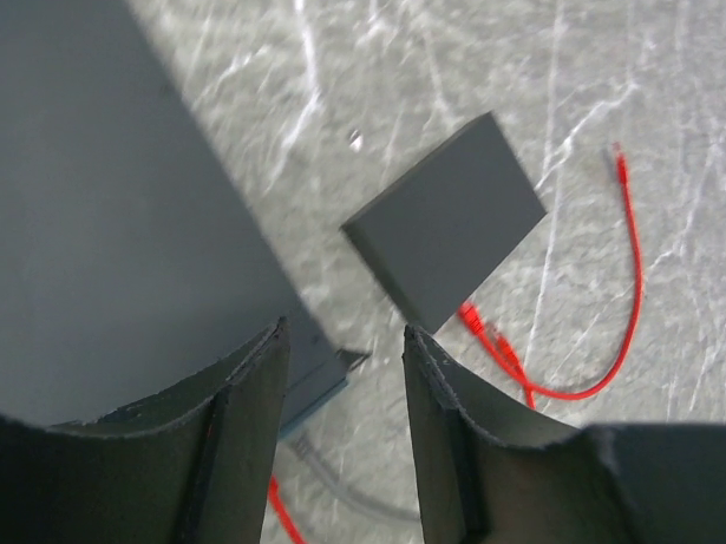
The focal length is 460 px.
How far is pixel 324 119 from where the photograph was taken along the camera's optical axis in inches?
12.81

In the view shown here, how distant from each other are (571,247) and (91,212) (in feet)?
1.305

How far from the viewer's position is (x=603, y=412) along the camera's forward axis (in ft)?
1.474

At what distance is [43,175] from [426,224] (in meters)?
0.227

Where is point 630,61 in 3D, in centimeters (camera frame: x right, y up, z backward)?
(29.6, 23.2, -50.7)

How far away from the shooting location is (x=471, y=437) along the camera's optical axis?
6.5 cm

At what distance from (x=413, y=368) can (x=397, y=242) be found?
0.661ft

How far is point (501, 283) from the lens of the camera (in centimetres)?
39.4

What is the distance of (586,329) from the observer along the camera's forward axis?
1.454 ft

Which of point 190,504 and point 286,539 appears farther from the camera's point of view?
point 286,539

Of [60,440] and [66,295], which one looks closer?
[60,440]

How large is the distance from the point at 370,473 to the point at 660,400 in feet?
1.185

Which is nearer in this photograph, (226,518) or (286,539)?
(226,518)

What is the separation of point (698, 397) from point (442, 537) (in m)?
0.595

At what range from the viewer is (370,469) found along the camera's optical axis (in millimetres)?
326

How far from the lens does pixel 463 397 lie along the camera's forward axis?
0.285 feet

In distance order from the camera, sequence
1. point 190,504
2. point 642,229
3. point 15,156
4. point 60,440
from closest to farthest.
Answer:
point 60,440
point 190,504
point 15,156
point 642,229

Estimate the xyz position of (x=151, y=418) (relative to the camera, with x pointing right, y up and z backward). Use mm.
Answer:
(-34, -23, -73)

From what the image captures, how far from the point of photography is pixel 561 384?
423mm

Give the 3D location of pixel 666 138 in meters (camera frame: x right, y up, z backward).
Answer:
(0.352, 0.155, -0.531)

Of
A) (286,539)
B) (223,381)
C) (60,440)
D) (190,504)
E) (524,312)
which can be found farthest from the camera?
(524,312)

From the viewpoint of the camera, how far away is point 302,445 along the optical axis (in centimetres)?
30.4

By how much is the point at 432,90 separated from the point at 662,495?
0.381 meters
